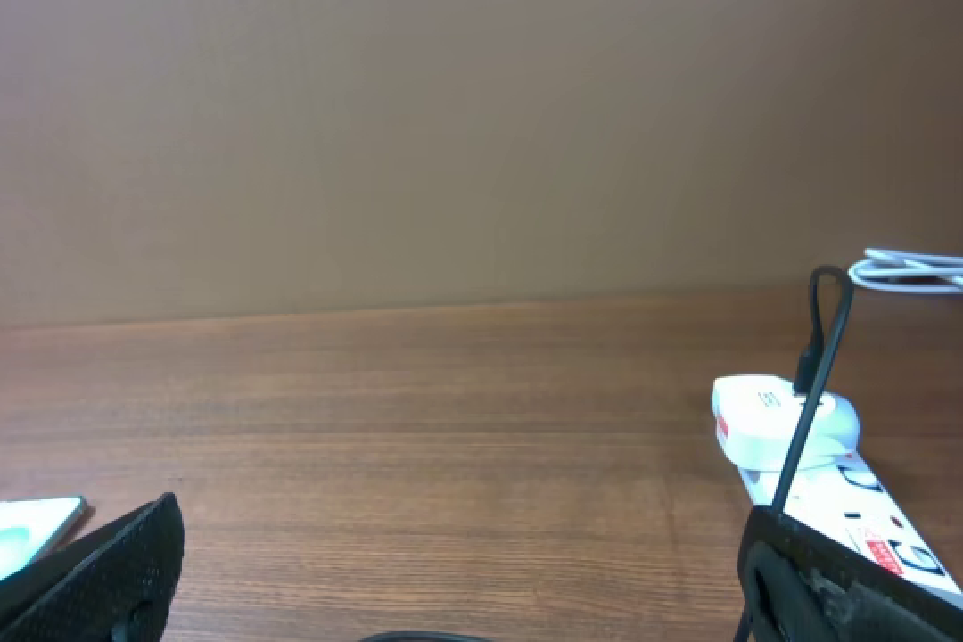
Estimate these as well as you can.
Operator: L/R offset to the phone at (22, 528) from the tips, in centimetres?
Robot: left: 28.6
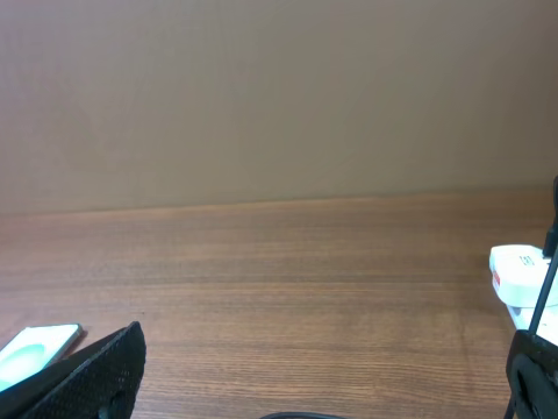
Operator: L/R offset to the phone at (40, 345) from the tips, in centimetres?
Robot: left: 28.6
